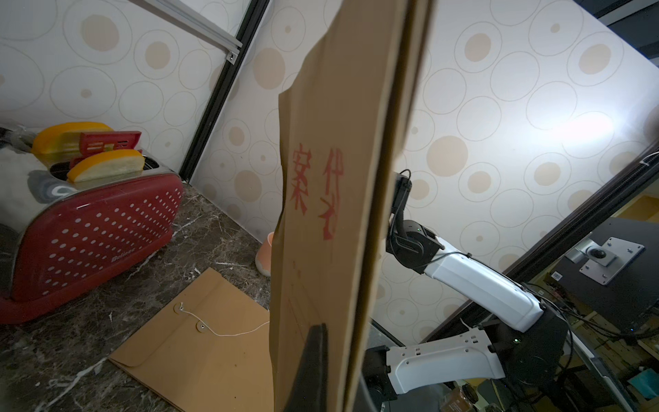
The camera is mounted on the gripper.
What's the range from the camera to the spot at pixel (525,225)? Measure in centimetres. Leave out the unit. 64.9
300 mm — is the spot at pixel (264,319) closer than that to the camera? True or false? False.
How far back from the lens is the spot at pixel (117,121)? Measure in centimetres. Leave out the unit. 52.9
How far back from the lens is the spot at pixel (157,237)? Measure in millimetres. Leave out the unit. 497
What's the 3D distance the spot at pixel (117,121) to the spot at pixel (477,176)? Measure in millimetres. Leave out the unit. 915
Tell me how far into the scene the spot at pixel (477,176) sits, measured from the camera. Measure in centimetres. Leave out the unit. 64.5
